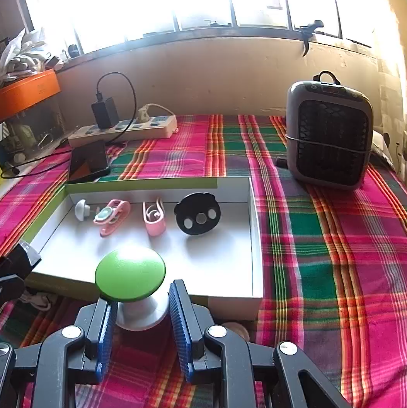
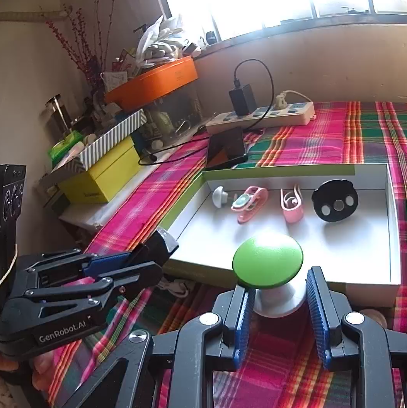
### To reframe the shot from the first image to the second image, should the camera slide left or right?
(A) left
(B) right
(A) left

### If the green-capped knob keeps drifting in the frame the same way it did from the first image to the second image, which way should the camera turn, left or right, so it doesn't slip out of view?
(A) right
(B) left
(A) right

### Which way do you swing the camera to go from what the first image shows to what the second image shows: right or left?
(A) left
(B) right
(A) left

